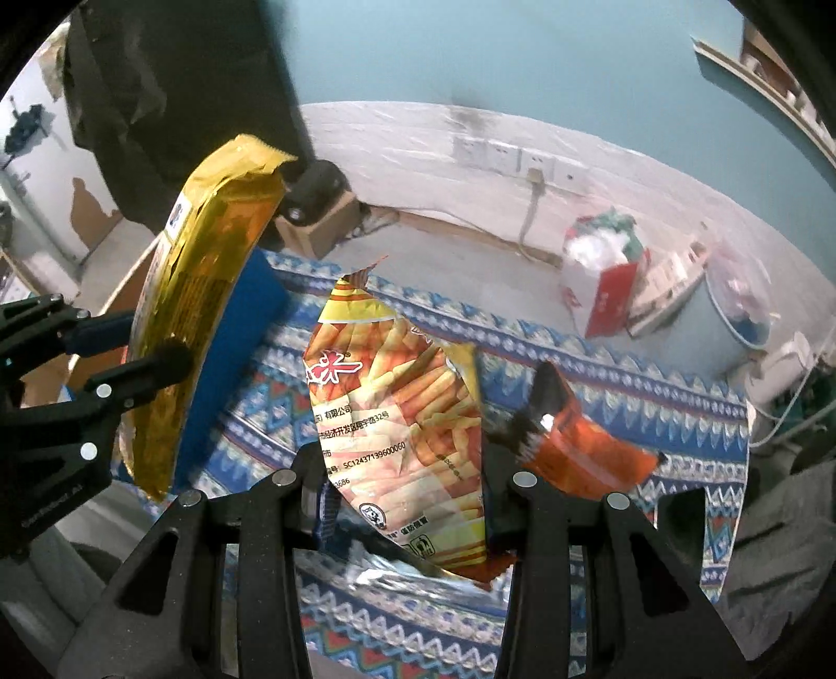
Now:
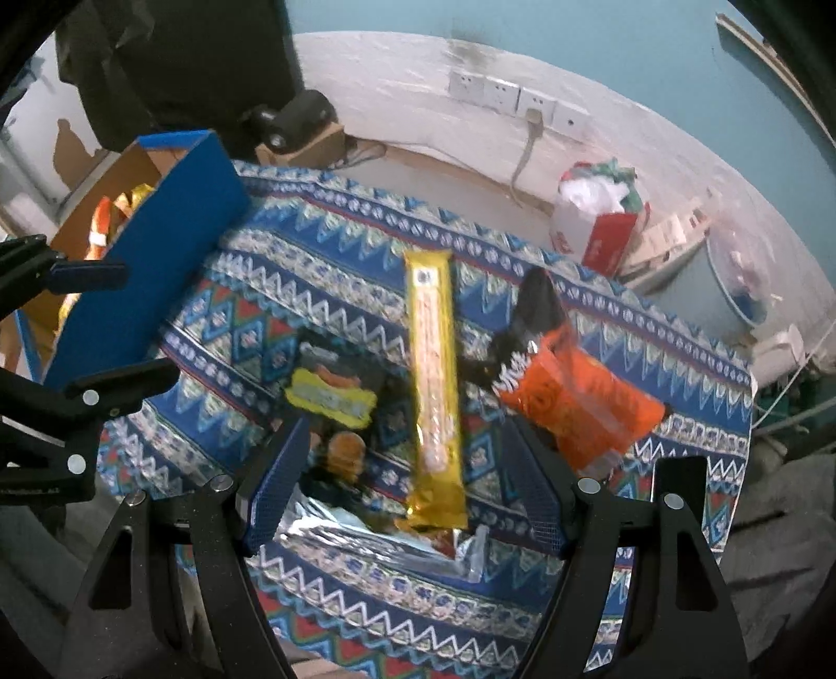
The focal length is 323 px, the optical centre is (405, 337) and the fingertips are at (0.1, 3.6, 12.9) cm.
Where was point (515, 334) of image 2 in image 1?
[530, 416]
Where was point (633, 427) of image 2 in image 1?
[629, 479]
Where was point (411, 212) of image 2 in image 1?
[437, 309]
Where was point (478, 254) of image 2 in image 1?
[497, 344]
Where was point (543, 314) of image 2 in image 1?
[551, 401]
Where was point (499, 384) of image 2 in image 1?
[519, 457]
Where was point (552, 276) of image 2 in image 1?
[559, 358]
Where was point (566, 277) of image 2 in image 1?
[572, 355]
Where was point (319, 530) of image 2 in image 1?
[383, 579]
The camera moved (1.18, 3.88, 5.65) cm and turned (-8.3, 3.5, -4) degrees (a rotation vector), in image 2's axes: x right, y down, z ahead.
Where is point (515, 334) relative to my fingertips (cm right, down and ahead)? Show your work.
Match in image 1: (530, 416)
Lens distortion: too large to triangulate
Estimated depth ≈ 20.9 cm
Right of the camera ≈ 7.4 cm
Down from the camera ≈ -0.2 cm
Offset = (right, down, depth) - fingertips = (7.4, -0.2, 20.9) - (0.1, 3.6, 12.9) = (7.3, -3.8, 8.0) cm
Would closing now pinch that exact spot? no
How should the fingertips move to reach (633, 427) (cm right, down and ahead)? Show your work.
Match in image 1: (629, 479)
Lens distortion: too large to triangulate
Estimated depth ≈ 17.1 cm
Right of the camera ≈ 15.3 cm
Down from the camera ≈ 6.1 cm
Offset = (right, down, depth) - fingertips = (15.3, 6.1, 17.1) - (0.1, 3.6, 12.9) = (15.2, 2.5, 4.2) cm
Would closing now pinch that exact spot? no
